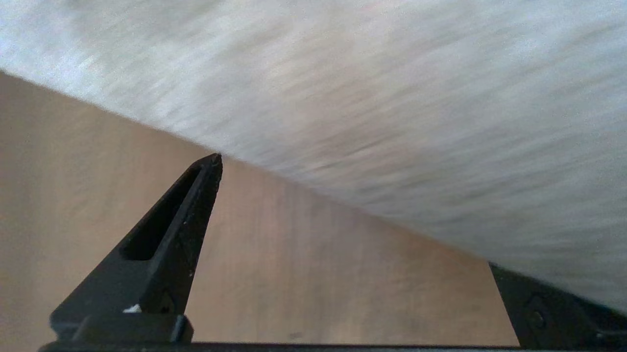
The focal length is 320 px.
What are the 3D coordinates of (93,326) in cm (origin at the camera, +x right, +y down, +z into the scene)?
(-4.0, 2.7, 5.6)

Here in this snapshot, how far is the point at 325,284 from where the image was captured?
18.1 cm

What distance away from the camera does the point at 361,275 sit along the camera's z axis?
17.3cm

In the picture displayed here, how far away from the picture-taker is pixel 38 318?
323mm

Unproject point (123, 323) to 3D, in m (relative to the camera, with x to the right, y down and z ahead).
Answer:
(-0.035, 0.027, 0.057)

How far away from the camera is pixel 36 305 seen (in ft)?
1.08

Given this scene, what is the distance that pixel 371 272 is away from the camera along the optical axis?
171mm

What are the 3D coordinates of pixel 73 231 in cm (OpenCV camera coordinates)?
(-23.8, 5.4, 30.7)

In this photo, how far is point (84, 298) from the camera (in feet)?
0.21

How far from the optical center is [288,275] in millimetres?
193

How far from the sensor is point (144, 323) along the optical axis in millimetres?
57

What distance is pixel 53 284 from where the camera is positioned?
0.32 meters
